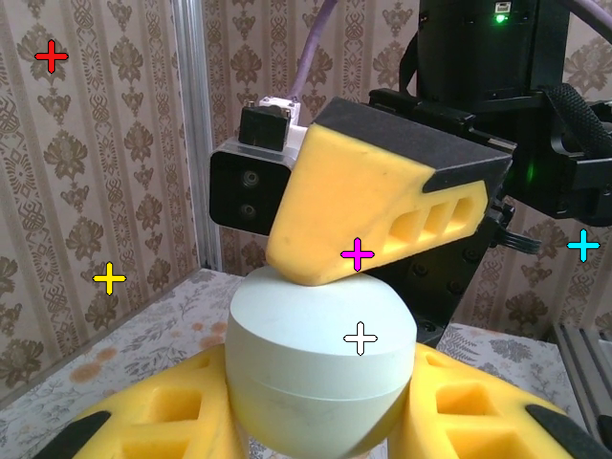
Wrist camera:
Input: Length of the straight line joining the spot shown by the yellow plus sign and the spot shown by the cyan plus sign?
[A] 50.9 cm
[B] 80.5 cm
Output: B
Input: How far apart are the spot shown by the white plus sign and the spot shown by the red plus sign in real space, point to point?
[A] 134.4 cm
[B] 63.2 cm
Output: B
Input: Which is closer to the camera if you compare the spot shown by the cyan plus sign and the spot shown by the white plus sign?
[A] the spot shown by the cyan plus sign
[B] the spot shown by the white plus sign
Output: B
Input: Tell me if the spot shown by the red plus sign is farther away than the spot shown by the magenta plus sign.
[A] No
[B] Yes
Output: B
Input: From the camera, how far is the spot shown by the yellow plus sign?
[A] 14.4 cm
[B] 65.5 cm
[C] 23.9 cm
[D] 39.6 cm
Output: B
